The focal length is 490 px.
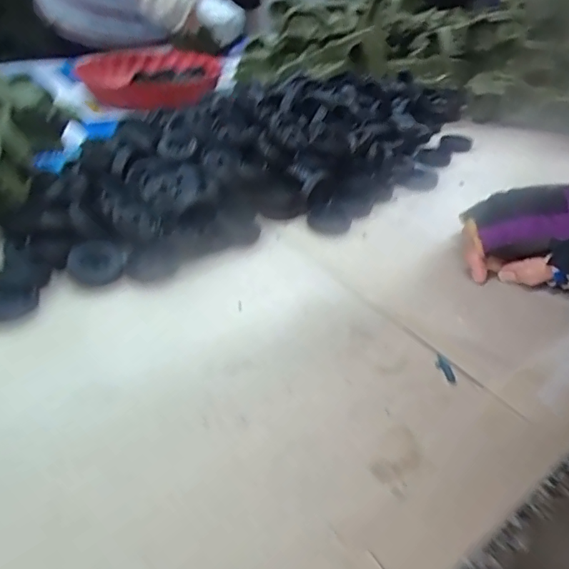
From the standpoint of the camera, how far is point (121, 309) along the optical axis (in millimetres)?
389

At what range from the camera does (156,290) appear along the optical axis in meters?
0.416

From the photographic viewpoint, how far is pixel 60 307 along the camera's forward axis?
380mm

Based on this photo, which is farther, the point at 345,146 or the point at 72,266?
the point at 345,146

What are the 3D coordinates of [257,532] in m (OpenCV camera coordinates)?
(-0.014, 0.126, 0.250)

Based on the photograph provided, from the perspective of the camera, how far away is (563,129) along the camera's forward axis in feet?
2.367

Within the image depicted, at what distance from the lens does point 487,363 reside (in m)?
0.344

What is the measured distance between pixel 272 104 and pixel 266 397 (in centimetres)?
43.5

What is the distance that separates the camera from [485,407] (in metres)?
0.317

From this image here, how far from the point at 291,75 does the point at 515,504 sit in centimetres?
66.7

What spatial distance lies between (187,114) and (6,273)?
0.292 meters

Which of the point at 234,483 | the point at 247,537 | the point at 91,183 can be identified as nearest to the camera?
the point at 247,537

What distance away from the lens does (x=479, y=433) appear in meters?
0.300

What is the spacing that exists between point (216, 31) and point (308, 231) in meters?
0.846

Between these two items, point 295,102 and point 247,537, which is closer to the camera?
point 247,537

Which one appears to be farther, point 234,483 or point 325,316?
point 325,316

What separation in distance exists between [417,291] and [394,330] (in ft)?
0.215

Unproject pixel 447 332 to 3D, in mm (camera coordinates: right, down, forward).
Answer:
(125, 36, 375)

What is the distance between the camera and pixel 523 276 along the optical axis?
1.356ft

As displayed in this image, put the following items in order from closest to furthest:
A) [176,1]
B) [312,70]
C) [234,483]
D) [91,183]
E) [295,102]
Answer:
1. [234,483]
2. [91,183]
3. [295,102]
4. [312,70]
5. [176,1]

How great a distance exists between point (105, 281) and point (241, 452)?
205mm

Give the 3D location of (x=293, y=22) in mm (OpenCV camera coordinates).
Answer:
(15, -441, 827)

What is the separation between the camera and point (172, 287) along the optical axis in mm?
422
